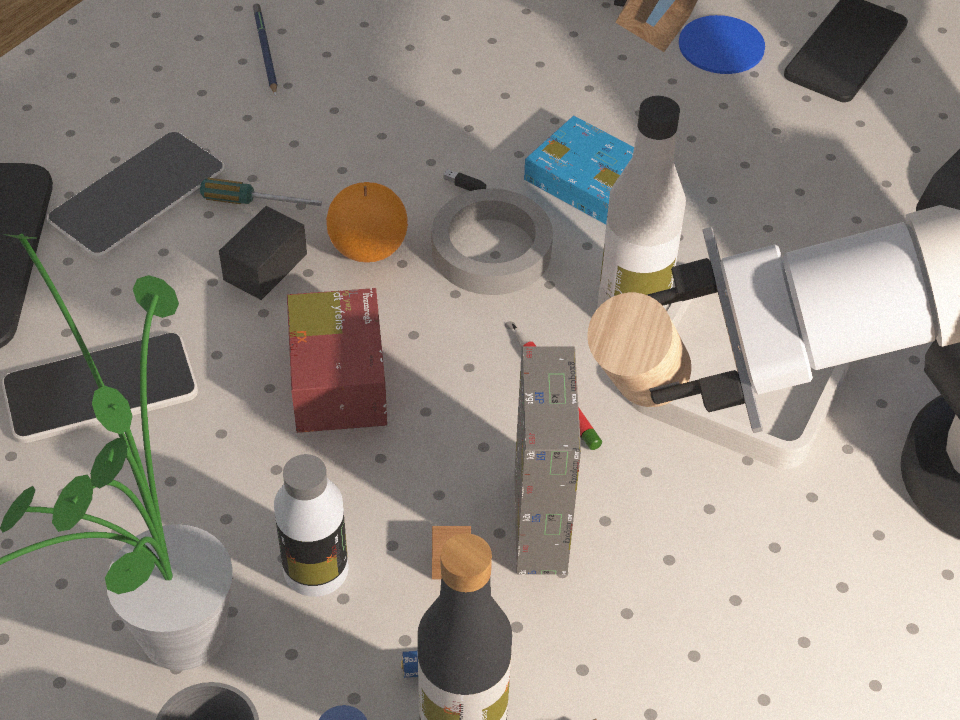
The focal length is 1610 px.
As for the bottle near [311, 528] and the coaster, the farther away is the coaster.
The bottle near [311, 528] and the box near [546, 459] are 17.3 cm apart.
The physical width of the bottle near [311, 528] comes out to 4.8 cm.
